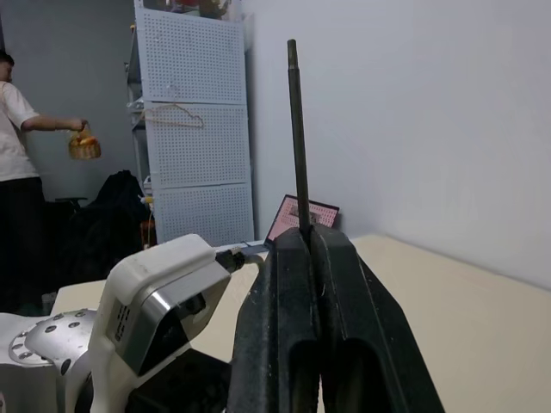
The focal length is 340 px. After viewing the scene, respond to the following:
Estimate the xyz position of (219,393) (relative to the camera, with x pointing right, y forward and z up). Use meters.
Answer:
(-0.027, 0.171, -0.093)

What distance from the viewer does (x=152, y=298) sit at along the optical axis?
0.432ft

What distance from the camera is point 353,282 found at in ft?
0.224

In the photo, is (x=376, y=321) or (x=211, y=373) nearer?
(x=376, y=321)

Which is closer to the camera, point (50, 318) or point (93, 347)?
point (93, 347)

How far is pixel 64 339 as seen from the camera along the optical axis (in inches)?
7.78

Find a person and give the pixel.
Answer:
[15,172]

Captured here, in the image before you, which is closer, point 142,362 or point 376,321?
point 376,321

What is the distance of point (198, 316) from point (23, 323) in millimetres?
144

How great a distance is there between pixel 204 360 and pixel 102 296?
0.075 m

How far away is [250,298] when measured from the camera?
0.229ft

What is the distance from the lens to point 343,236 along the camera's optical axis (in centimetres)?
8.4

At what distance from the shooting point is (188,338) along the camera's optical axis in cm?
18.1

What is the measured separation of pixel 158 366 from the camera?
169 millimetres

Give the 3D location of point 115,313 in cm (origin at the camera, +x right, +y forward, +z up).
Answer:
(-6.4, 13.7, -4.2)

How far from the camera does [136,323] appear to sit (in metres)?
0.133

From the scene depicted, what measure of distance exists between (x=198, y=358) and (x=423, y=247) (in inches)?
28.27

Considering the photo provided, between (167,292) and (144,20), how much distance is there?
148.6 centimetres
